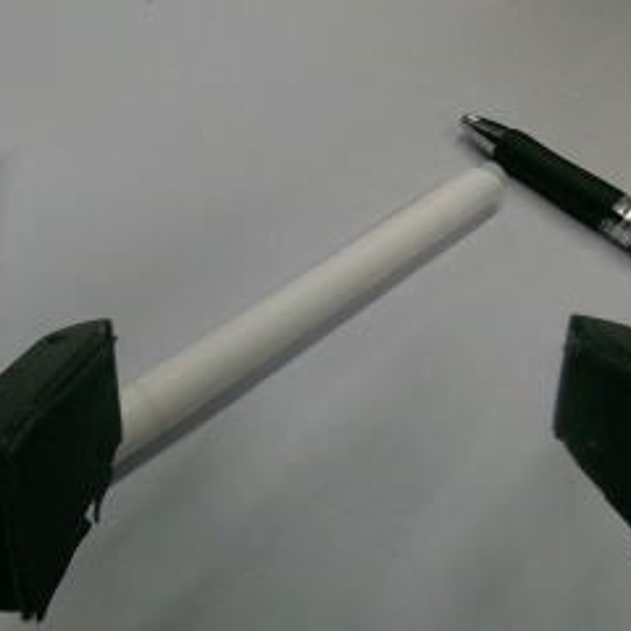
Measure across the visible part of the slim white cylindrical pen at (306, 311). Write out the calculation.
Actual size ≈ 1.2 cm
Edges: (289, 285), (316, 327)
Apparent size = sqrt((316 - 289)^2 + (327 - 285)^2) = 50 px
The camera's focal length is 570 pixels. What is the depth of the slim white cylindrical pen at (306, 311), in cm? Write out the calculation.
Distance from the camera = focal length * actual size / apparent size = 570 * 1.2 / 50 = 13.7 cm
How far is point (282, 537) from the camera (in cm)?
11.6
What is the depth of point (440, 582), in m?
0.111
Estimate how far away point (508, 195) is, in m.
0.173
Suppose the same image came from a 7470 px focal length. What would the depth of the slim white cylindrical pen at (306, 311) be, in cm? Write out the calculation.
Distance from the camera = focal length * actual size / apparent size = 7470 * 1.2 / 50 = 179.3 cm
